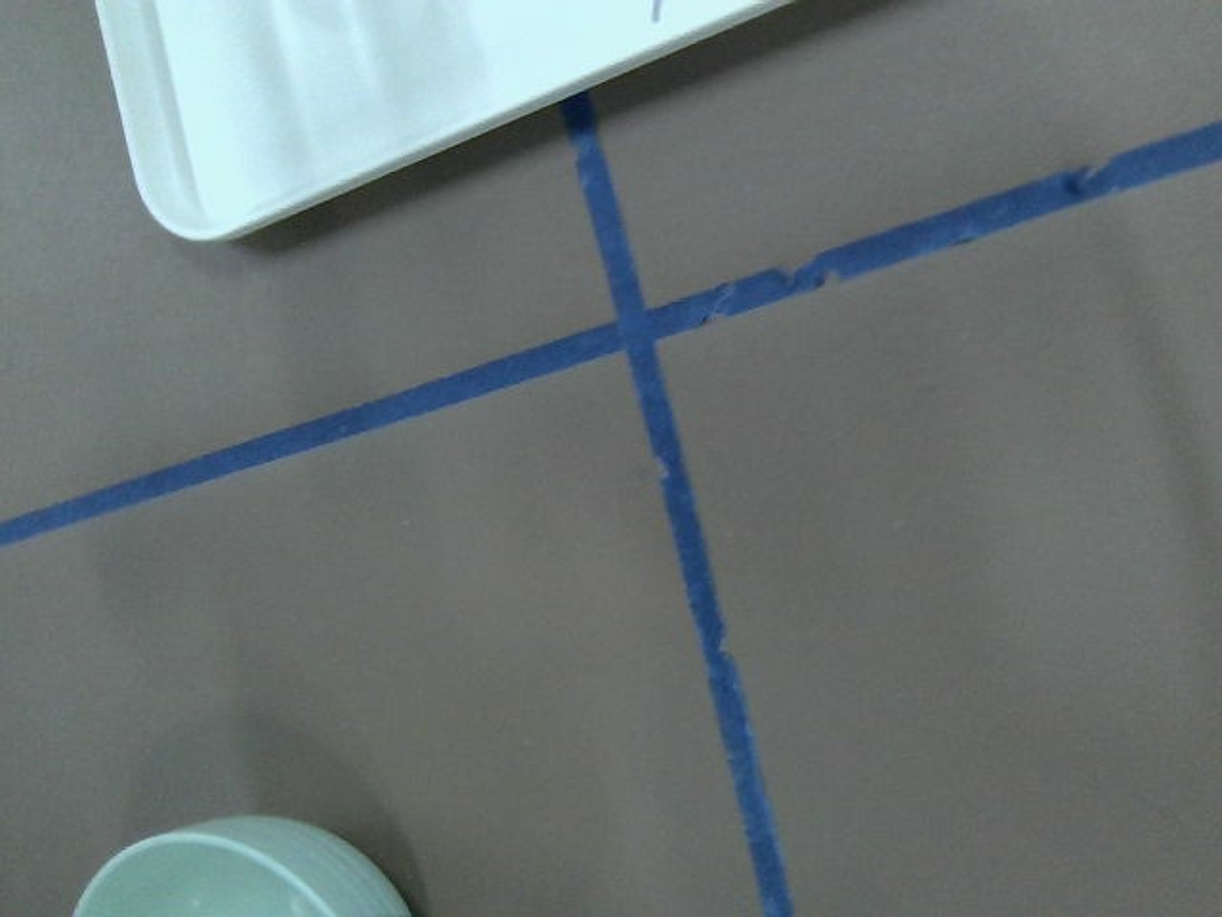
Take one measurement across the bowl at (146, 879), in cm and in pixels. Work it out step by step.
True size ~ 8.8 cm
Opposite edges: (104, 866), (375, 866)
Apparent size = 375 - 104 = 271 px
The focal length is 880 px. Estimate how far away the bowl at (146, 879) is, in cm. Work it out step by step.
Depth = focal length * true size / apparent size = 880 * 8.8 / 271 = 28.6 cm
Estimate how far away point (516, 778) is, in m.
0.30
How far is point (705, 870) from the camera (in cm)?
28.4
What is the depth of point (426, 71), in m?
0.30
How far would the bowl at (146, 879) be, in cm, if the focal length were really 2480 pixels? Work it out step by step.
Depth = focal length * true size / apparent size = 2480 * 8.8 / 271 = 80.5 cm
